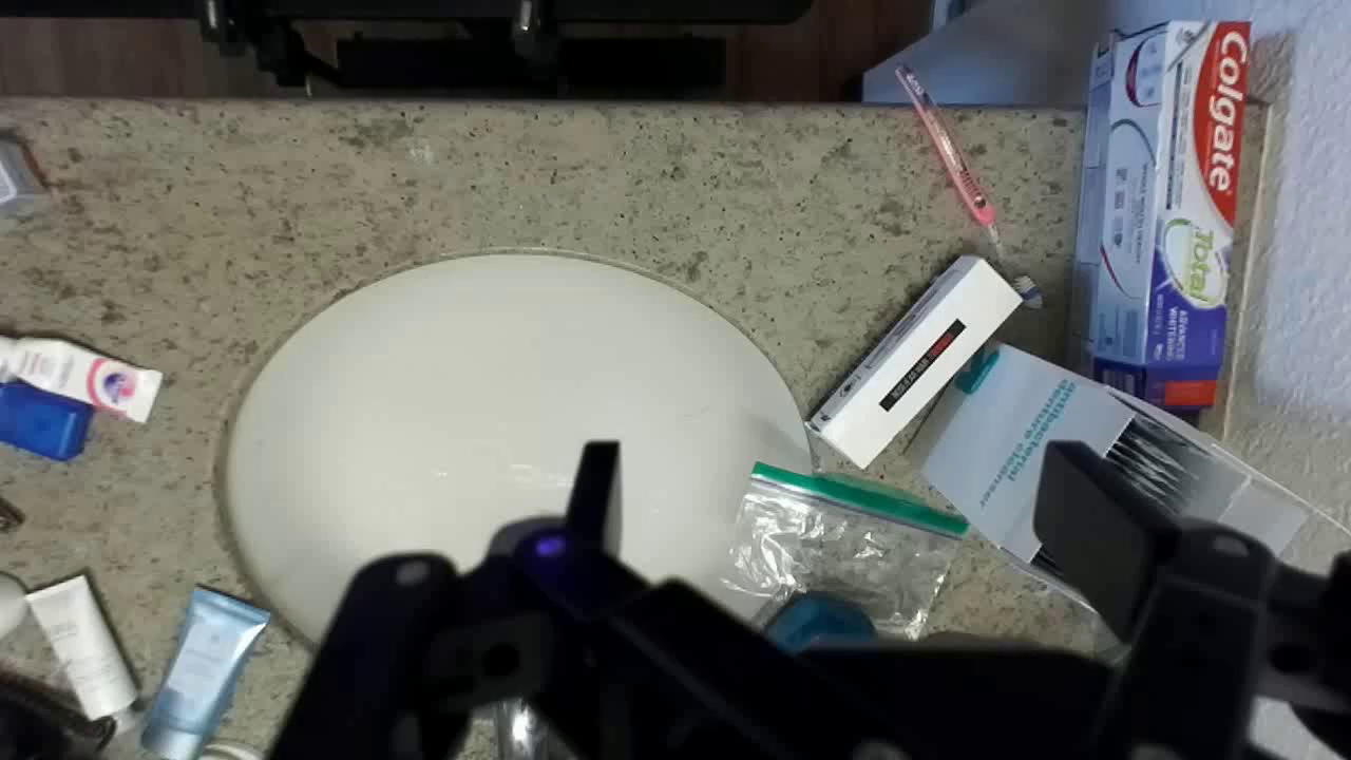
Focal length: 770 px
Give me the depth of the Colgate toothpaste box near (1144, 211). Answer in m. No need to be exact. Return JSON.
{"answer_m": 0.48}
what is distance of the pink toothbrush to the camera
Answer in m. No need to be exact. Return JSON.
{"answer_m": 0.53}
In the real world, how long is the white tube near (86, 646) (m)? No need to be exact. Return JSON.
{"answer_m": 0.11}
